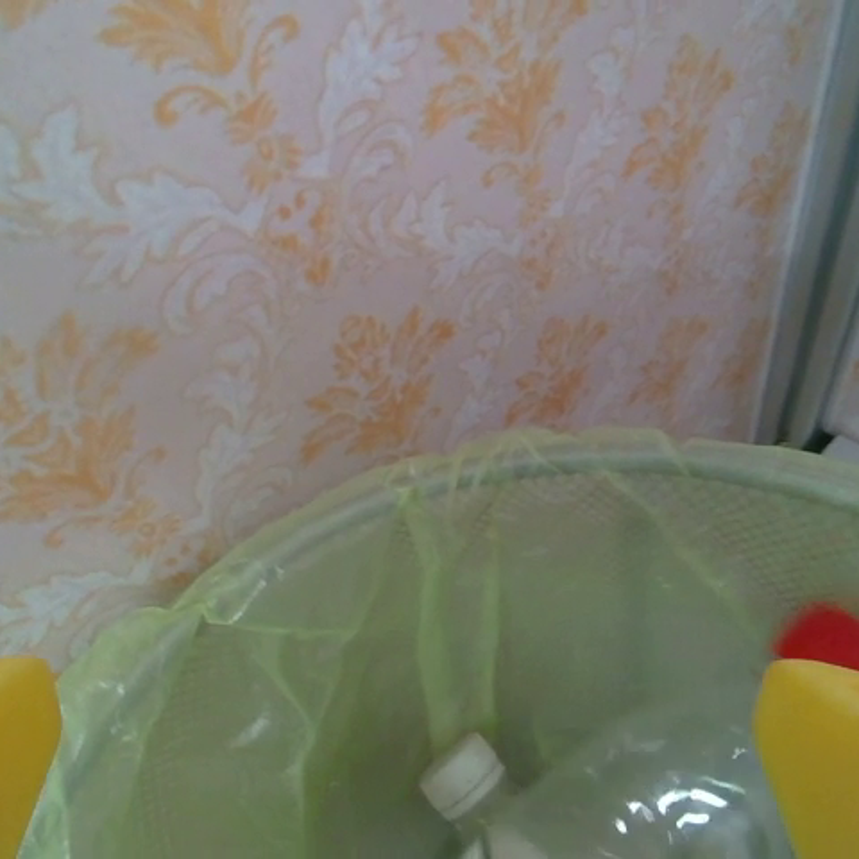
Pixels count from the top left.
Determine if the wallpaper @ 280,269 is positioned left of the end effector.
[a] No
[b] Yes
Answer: b
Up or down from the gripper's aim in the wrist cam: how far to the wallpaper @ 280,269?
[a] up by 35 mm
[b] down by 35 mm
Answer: a
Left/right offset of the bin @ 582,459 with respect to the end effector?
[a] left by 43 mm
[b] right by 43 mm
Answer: b
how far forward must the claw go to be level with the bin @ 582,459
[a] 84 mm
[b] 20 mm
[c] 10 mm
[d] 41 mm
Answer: a
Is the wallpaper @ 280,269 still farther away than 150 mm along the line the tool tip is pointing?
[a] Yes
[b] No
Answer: b
